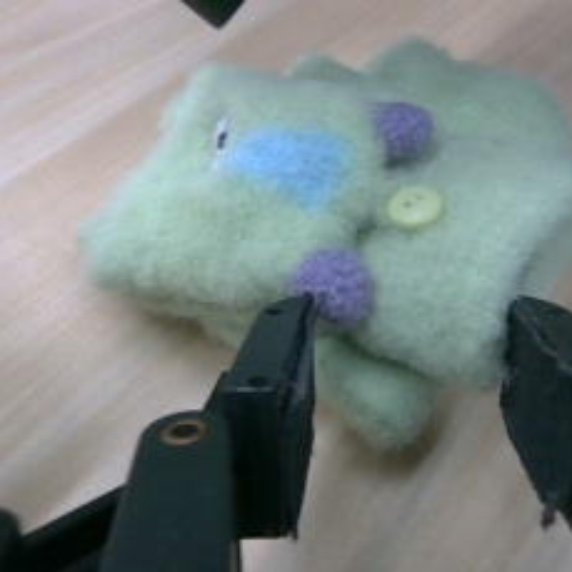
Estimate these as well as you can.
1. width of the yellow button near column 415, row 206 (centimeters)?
1.1 cm
